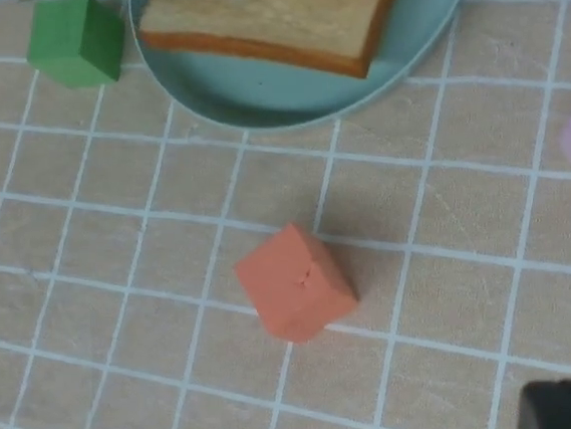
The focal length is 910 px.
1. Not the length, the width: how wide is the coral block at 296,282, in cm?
approximately 4.1 cm
